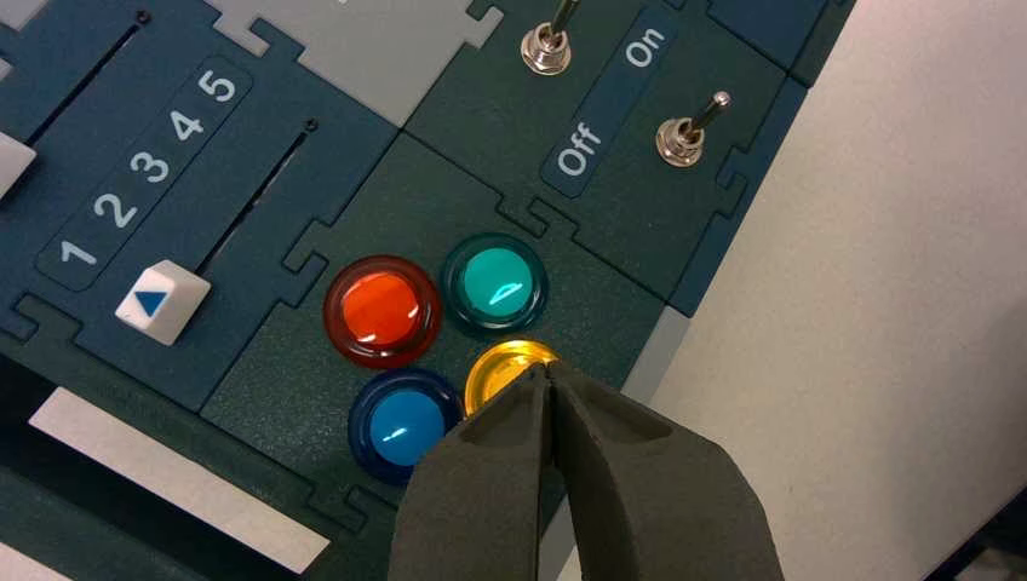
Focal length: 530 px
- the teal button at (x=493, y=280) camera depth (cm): 15
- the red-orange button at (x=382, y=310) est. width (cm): 3
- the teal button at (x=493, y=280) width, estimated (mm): 31
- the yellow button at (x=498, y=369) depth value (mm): 153
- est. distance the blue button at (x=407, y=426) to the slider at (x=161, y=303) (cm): 7
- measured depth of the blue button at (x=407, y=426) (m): 0.14
